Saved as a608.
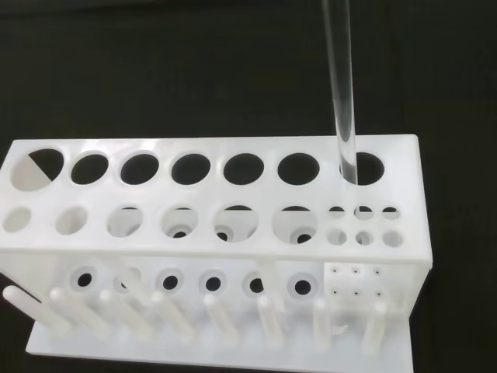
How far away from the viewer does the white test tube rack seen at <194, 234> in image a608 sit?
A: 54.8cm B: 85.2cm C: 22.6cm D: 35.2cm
C

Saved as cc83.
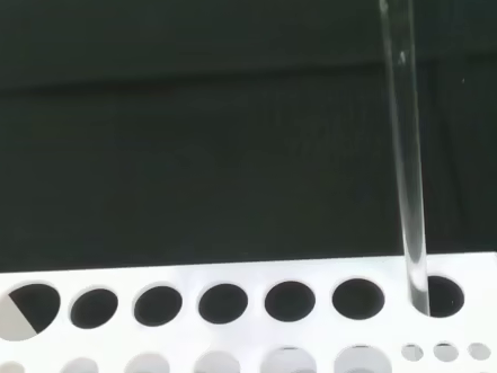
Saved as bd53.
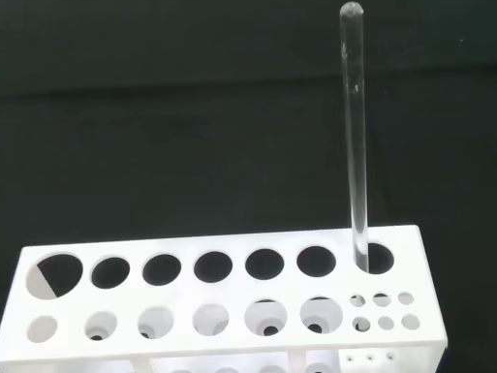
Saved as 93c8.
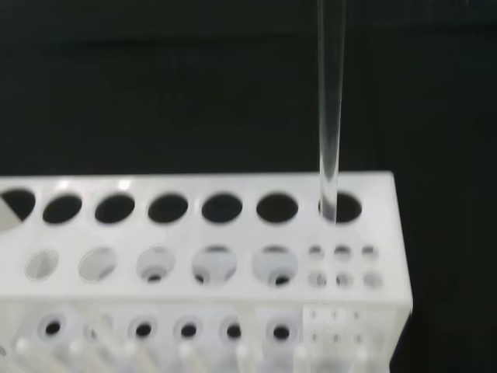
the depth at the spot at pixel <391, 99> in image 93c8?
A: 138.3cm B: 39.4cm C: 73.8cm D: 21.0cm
B

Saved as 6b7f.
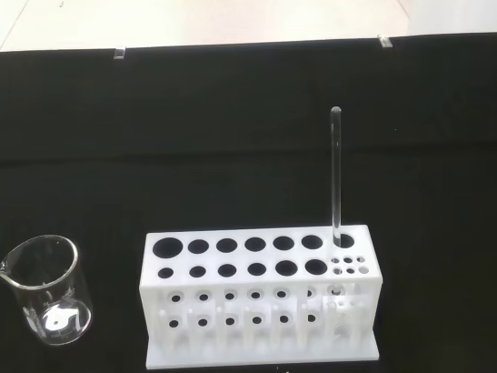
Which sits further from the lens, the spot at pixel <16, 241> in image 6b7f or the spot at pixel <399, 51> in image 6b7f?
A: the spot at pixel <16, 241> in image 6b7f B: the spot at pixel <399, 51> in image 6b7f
B

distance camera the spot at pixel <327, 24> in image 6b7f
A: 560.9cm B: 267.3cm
B

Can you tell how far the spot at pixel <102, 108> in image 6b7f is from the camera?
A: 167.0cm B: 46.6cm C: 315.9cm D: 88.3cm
D

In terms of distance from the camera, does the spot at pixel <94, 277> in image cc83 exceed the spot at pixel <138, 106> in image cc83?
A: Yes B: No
B

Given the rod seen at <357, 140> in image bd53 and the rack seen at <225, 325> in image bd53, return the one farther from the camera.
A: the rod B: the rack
B

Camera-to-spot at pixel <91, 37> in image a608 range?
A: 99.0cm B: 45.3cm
B

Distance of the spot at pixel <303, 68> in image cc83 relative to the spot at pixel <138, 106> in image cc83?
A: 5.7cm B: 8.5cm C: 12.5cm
C

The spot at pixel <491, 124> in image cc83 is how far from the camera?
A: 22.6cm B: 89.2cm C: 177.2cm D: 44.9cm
D

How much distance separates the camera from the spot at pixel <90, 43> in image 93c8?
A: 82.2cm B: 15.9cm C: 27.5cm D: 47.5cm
D

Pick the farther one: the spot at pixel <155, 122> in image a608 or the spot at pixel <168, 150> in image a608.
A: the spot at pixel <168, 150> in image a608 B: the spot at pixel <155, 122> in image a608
B

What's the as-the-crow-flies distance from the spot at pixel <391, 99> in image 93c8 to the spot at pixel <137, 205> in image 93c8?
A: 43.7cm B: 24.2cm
B

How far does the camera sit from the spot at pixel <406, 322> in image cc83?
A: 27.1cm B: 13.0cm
A

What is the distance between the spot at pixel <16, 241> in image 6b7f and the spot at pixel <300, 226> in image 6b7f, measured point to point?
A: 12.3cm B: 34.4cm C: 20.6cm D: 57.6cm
B

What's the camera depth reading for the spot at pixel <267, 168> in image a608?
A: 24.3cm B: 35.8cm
A

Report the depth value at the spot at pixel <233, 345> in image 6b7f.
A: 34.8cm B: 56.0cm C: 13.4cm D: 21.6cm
B

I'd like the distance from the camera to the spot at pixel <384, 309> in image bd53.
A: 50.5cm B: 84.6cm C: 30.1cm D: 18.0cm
C

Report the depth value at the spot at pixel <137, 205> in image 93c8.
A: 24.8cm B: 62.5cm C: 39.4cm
A

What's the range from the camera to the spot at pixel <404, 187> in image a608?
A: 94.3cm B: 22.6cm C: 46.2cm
B

